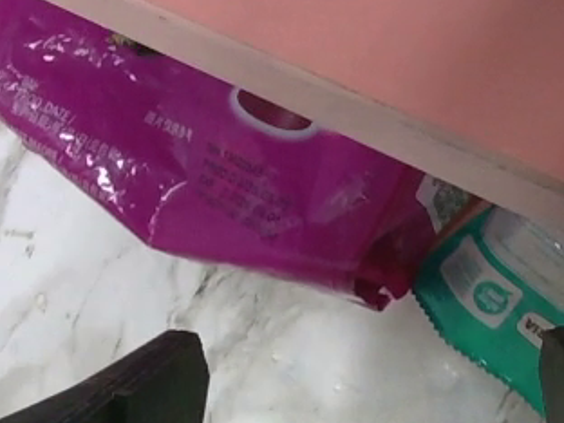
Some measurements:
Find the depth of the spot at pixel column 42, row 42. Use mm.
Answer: It's about 210 millimetres away.
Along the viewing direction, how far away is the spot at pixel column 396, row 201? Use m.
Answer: About 0.174 metres from the camera.
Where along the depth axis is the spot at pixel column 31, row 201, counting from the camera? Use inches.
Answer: The camera is 12.1 inches from the spot at pixel column 31, row 201.
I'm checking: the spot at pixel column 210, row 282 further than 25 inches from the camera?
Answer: No
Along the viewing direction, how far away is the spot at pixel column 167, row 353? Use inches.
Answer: About 5.2 inches from the camera.
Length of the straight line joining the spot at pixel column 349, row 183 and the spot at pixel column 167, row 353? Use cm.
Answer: My estimate is 6.6 centimetres.
